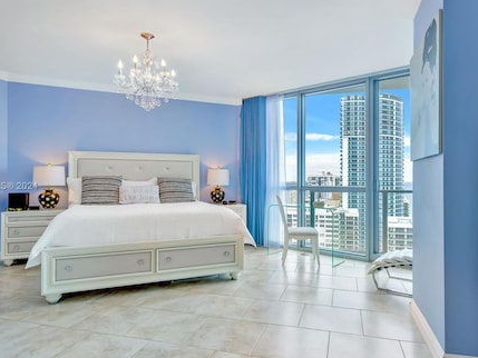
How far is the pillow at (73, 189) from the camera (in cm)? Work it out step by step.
Endpoints: (73, 177), (74, 204)
Actual size ≈ 37.6 cm
Size in pixels = sqrt((74 - 73)^2 + (204 - 177)^2) = 27 px
Focal length ≈ 330 px
Distance from the camera = focal length * actual size / size in pixels = 330 * 37.6 / 27 = 459.6 cm
